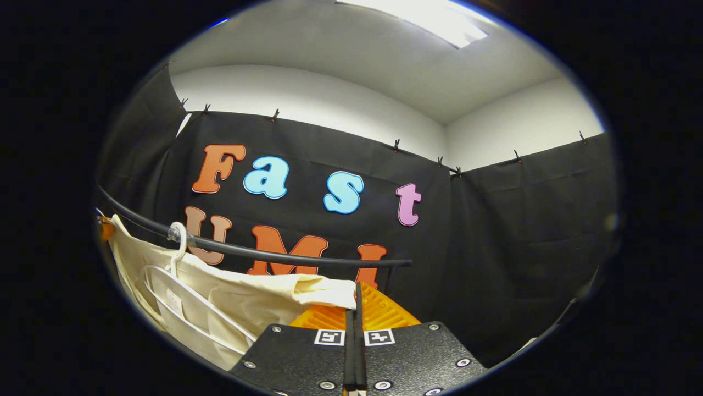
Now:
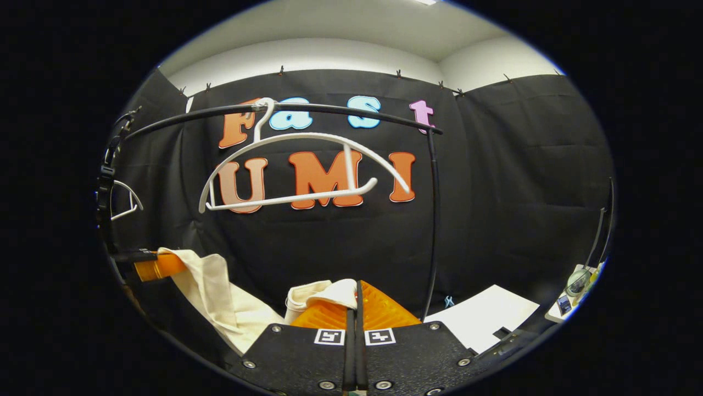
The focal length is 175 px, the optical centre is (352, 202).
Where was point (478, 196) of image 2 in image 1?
[447, 290]
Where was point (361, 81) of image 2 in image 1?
[351, 150]
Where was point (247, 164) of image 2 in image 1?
[213, 219]
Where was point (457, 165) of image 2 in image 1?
[431, 259]
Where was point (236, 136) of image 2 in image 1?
[210, 183]
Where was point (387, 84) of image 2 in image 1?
[379, 159]
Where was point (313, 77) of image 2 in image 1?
[303, 135]
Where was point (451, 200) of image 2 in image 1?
[416, 294]
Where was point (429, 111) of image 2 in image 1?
[417, 197]
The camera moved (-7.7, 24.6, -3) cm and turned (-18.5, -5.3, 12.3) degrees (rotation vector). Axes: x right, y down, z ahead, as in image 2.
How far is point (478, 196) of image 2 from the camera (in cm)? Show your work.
Match in image 1: (447, 290)
Lens distortion: too large to triangulate
Depth by eye ≈ 101.3 cm
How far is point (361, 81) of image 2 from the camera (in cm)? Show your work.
Match in image 1: (351, 150)
Lens distortion: too large to triangulate
Depth by eye ≈ 89.9 cm
